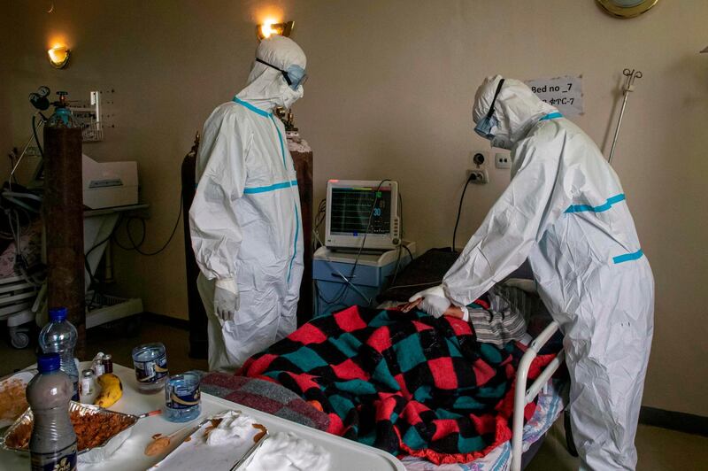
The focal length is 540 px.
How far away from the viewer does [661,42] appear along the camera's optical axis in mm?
2246

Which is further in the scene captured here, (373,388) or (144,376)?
(373,388)

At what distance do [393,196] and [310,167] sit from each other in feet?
1.43

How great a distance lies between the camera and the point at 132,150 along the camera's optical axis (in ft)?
12.3

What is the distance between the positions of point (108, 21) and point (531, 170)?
329 centimetres

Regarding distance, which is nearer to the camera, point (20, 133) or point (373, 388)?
point (373, 388)

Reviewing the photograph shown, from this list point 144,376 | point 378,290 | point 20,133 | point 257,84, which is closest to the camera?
point 144,376

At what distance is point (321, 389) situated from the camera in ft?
4.78

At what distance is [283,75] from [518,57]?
3.68 feet

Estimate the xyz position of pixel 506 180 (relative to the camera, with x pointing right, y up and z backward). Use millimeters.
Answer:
(735, 266, -2619)

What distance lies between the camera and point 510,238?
165cm

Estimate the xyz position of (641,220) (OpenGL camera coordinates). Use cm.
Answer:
(126, 6, -239)

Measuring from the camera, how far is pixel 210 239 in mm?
1937

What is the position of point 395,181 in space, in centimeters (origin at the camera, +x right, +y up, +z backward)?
(20, 27, -270)

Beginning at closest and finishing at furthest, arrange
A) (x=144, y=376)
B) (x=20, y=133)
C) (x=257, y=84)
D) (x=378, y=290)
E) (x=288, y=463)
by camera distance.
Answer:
(x=288, y=463) < (x=144, y=376) < (x=257, y=84) < (x=378, y=290) < (x=20, y=133)

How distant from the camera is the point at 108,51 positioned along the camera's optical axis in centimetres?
376

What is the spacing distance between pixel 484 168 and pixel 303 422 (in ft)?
5.80

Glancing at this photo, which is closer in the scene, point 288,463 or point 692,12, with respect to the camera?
point 288,463

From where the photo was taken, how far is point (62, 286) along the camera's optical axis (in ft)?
8.98

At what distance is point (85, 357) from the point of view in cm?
309

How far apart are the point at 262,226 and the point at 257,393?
2.99 feet

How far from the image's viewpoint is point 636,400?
1728 millimetres

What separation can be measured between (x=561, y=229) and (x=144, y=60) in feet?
9.88
